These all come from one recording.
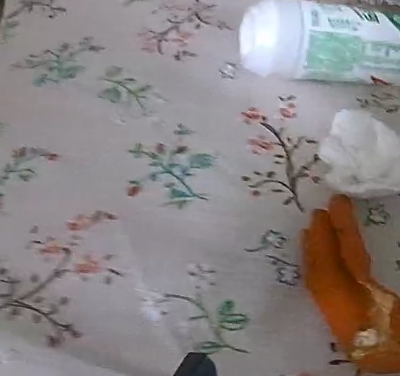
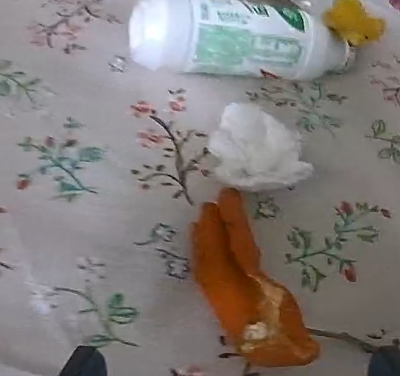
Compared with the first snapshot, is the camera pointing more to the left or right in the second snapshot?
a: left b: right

b

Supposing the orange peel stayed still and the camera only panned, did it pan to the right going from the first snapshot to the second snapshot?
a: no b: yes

b

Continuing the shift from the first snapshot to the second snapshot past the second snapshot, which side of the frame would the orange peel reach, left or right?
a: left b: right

a

